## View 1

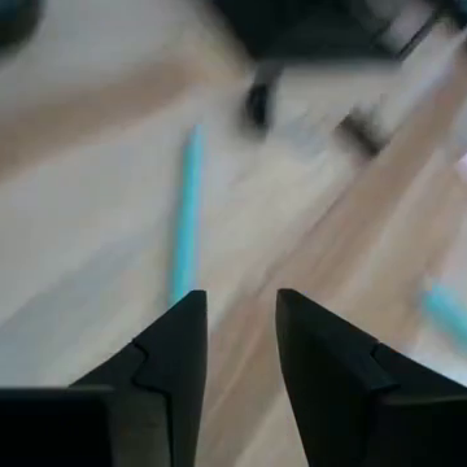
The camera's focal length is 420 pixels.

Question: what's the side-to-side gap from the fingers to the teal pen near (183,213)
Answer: I'd say 2.1 cm left.

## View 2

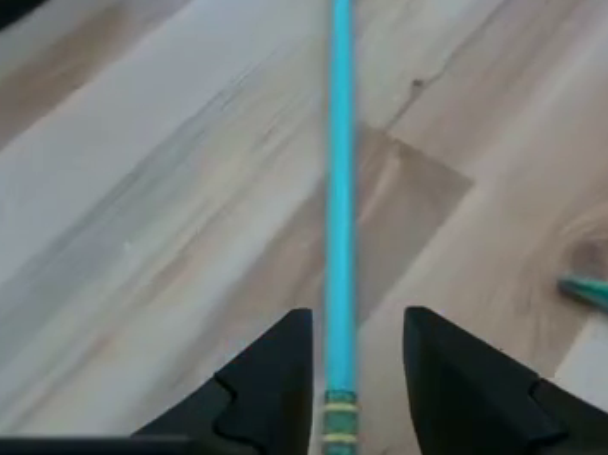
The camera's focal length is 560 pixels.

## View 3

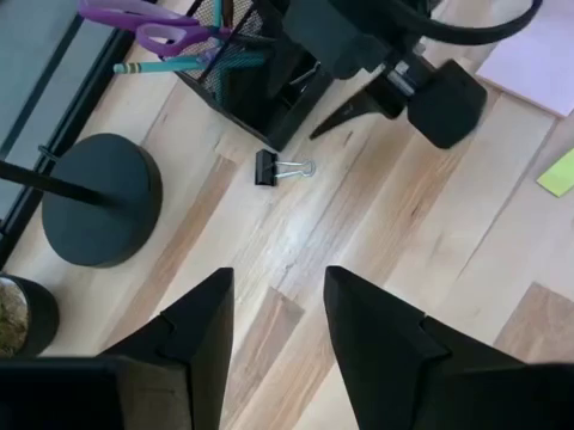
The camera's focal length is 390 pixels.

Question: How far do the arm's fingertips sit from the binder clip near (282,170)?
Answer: 27.7 cm, roughly.

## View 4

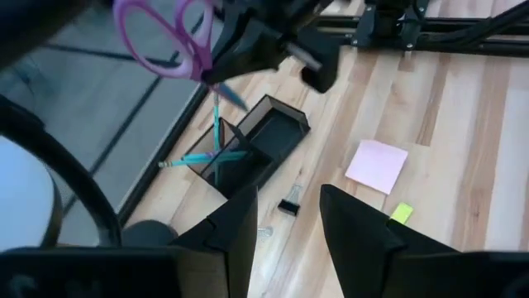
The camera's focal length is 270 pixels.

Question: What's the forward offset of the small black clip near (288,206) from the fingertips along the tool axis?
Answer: Close to 29.8 cm.

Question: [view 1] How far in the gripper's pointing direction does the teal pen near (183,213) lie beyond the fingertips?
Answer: It's 8.1 cm.

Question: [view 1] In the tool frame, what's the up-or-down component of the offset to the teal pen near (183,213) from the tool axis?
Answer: It's 0.2 cm up.

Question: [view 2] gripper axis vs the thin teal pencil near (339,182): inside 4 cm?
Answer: yes

